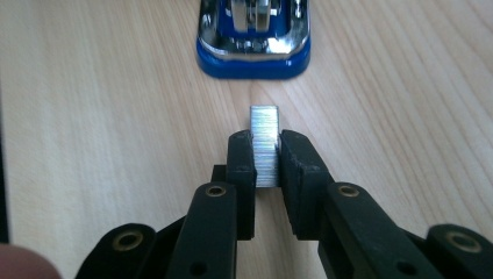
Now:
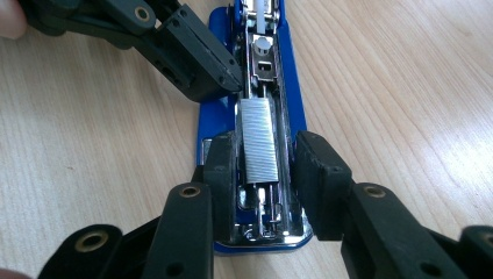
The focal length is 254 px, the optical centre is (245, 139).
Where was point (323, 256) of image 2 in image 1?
[319, 86]
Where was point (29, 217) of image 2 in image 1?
[79, 50]
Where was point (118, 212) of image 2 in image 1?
[139, 47]
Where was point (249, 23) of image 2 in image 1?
out of view
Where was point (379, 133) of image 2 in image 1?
out of view
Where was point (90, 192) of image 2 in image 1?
[120, 34]
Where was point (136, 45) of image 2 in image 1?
out of view
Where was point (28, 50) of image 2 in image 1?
out of view
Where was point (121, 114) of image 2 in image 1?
out of view
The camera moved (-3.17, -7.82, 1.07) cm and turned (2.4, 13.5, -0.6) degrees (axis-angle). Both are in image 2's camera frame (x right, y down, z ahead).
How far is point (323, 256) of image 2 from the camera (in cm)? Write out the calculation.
Match in image 1: (319, 86)
Lens distortion: small
Corrected for the turn = (319, 86) rotated by (-2.4, -13.5, 0.6) degrees = (257, 99)
Disparity in y = 99 - 256 = -157 px
Pixels from centre = 99 - 139 = -40 px
Depth = (focal length * move down - pixels from centre * move ahead) / disparity = (254 * (-7.82) - (-40) * 1.07) / (-157) = (-1986.28 - (-42.8)) / (-157) = -1943.48 / (-157) = 12.4 cm
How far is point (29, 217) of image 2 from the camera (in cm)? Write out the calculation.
Match in image 1: (79, 50)
Lens distortion: small
Corrected for the turn = (79, 50) rotated by (-2.4, -13.5, 0.6) degrees = (-19, 42)
Disparity in y = 42 - 217 = -175 px
Pixels from centre = 42 - 139 = -97 px
Depth = (focal length * move down - pixels from centre * move ahead) / disparity = (254 * (-7.82) - (-97) * 1.07) / (-175) = (-1986.28 - (-103.79)) / (-175) = -1882.49 / (-175) = 10.8 cm
